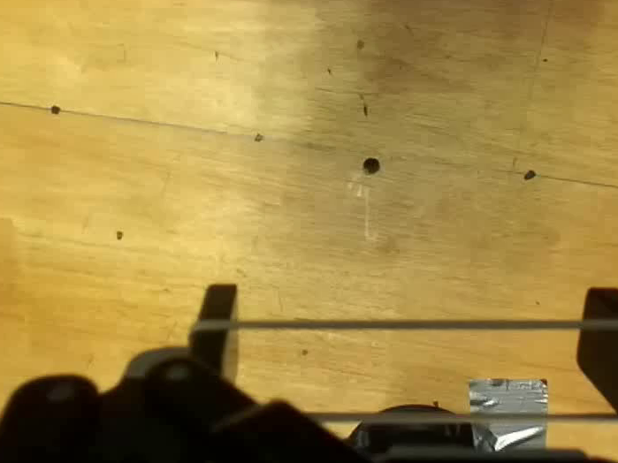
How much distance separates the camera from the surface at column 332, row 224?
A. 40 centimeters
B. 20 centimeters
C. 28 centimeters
A. 40 centimeters
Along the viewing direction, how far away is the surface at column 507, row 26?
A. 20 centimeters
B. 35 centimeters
B. 35 centimeters
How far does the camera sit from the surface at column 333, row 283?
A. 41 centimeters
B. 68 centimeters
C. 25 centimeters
A. 41 centimeters
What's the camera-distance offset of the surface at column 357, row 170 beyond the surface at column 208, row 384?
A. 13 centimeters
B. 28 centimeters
B. 28 centimeters
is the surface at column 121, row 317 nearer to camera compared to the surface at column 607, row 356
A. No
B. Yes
A. No
